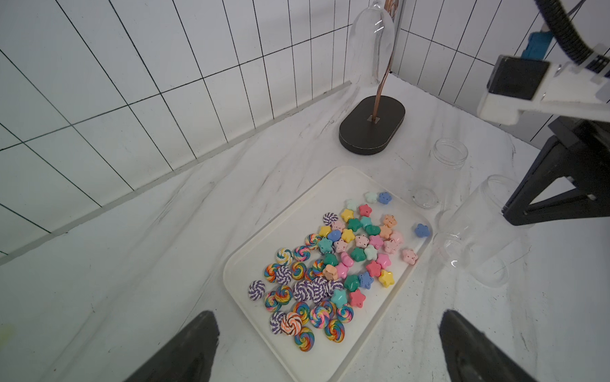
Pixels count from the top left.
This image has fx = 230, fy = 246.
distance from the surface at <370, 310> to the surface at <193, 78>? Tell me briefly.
It's about 47.8 centimetres.
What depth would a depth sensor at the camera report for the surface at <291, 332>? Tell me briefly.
Looks like 29.9 centimetres.
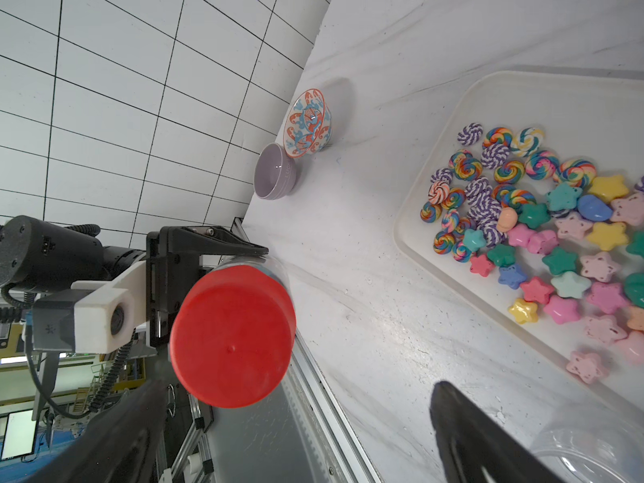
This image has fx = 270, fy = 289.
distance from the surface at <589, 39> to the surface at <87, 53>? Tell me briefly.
It's about 70.5 centimetres.
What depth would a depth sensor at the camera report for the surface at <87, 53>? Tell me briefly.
Looks like 44.4 centimetres.
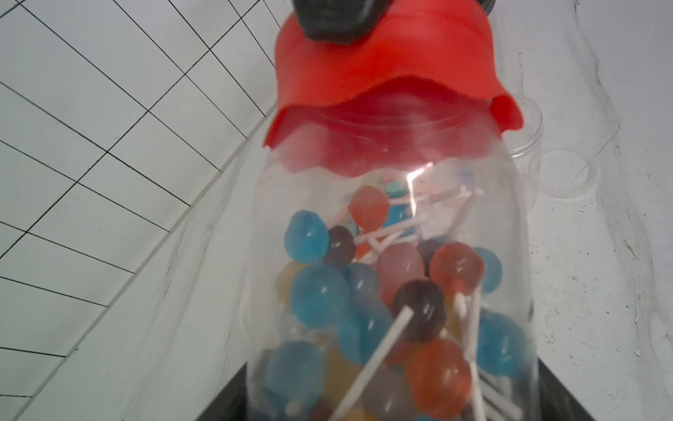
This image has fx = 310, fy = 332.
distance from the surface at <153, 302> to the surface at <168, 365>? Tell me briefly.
It's about 9.7 centimetres.
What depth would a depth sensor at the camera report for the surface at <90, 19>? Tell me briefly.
Looks like 45.3 centimetres.
